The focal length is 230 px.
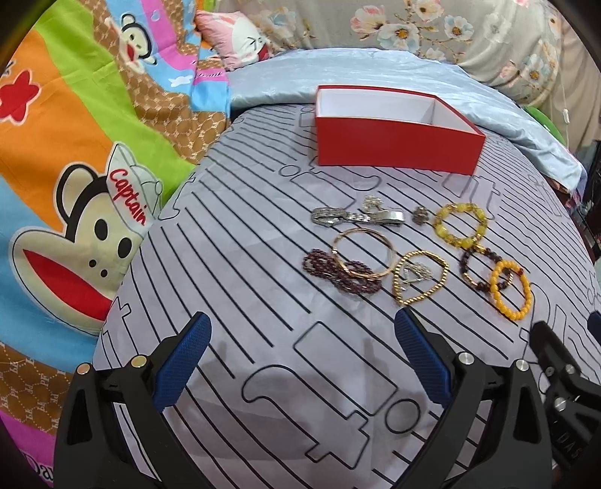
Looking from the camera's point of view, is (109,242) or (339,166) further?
(339,166)

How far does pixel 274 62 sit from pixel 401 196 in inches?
34.77

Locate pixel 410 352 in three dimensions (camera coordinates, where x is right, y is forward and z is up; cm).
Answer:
(5.1, 9.0, -5.0)

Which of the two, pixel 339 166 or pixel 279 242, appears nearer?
pixel 279 242

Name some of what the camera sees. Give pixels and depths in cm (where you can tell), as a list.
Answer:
- gold bangle [362,257]
- open red box [395,144]: 24.1 cm
- grey striped cloth [263,283]: 18.6 cm
- silver watch [352,217]: 21.9 cm
- gold bead chain [420,277]
- colourful cartoon blanket [76,170]

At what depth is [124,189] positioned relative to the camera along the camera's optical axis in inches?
8.48

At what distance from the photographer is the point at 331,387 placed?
0.131 m

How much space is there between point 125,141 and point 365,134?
0.302 m

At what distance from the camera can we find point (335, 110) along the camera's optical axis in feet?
1.222

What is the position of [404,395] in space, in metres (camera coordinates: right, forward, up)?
(0.070, 0.119, -0.101)

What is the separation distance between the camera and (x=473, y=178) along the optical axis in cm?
25.0

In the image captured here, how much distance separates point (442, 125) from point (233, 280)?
415 millimetres

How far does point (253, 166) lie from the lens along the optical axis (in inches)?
11.38

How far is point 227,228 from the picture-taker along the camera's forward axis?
0.737 feet

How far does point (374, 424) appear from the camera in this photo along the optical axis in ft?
0.361

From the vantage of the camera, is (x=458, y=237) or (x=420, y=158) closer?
(x=458, y=237)

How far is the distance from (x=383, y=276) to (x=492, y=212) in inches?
7.27

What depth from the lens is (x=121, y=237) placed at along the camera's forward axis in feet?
0.681
